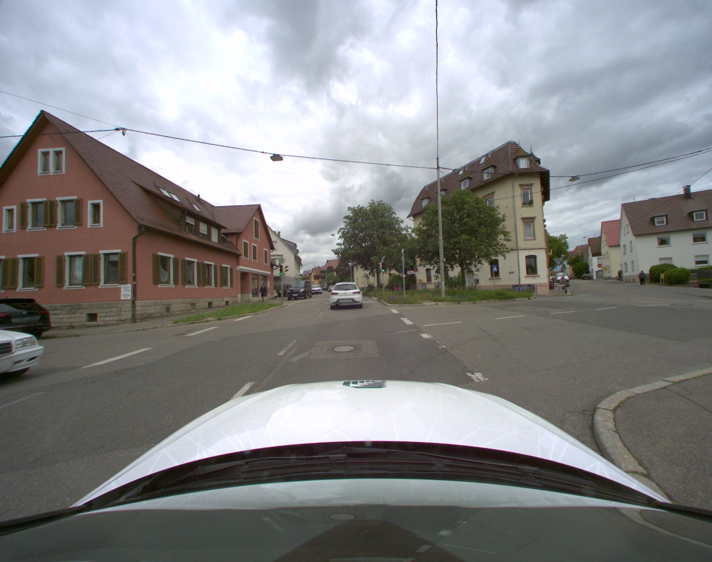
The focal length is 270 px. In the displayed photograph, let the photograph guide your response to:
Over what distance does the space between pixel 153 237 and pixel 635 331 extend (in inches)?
757

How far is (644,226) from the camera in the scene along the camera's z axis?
37094 millimetres

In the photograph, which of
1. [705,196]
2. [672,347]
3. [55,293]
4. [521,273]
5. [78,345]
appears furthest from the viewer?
[705,196]

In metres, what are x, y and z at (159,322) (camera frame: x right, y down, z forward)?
(-9.66, 2.02, 12.77)

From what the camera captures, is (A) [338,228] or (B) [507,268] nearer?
(B) [507,268]

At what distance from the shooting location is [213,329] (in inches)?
370

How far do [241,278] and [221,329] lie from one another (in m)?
16.9

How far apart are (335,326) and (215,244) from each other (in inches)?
581

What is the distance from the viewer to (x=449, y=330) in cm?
738

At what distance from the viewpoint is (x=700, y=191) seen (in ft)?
120

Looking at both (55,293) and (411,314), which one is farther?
(55,293)

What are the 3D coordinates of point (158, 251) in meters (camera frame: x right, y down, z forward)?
(-10.66, -1.45, 14.05)

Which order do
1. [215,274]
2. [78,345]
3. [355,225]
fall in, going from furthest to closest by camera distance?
[355,225], [215,274], [78,345]

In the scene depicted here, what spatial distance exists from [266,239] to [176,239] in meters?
13.8

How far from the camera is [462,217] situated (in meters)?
19.2

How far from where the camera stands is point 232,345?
6773 millimetres

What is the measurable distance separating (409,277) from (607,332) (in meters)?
34.9

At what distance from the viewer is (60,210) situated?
43.3 feet

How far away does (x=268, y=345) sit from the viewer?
21.5 ft

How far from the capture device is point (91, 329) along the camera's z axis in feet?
39.4

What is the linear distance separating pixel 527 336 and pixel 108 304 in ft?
56.3

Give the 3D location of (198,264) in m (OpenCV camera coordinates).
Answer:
(-10.59, -0.93, 17.33)

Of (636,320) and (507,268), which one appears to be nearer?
(636,320)
